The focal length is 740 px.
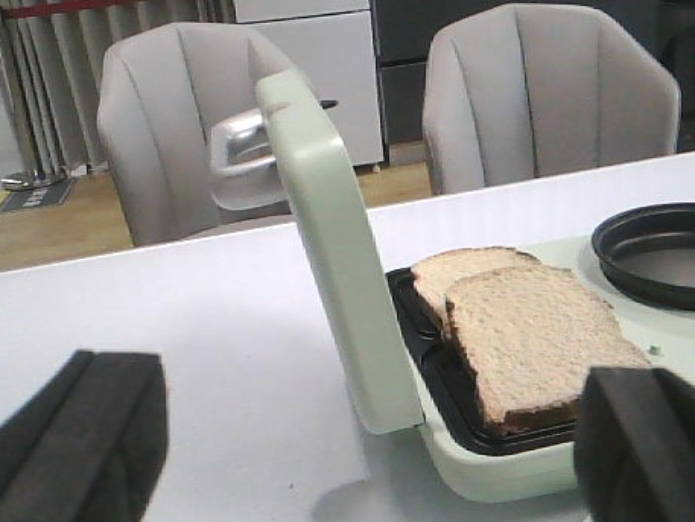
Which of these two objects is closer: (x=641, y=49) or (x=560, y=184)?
(x=560, y=184)

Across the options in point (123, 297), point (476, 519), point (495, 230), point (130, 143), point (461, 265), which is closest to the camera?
point (476, 519)

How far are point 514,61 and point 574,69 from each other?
112 mm

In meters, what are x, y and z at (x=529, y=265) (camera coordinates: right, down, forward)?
(0.129, 0.003, 0.524)

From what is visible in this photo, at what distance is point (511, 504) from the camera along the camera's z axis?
0.449m

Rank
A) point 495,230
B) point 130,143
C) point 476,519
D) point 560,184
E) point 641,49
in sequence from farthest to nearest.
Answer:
point 130,143 → point 641,49 → point 560,184 → point 495,230 → point 476,519

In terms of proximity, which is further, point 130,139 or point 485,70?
point 130,139

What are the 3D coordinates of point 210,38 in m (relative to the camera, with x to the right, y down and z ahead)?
(-0.311, -0.505, 1.696)

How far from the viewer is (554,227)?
819 millimetres

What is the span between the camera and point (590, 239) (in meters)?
0.637

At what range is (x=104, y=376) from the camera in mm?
101

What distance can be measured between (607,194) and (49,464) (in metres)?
0.889

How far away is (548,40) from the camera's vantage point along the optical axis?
1401 mm

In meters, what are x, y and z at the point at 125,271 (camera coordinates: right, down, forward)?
(-0.246, 0.011, 0.842)

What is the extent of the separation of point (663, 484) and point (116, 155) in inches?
61.72

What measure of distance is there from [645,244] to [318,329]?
291 millimetres

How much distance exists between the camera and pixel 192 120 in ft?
5.574

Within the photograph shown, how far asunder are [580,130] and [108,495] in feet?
4.694

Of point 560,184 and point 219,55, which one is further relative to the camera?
point 219,55

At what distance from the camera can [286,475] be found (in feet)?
1.639

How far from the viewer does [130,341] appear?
0.693 metres

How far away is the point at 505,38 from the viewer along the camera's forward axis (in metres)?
1.406

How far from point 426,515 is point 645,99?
1106mm
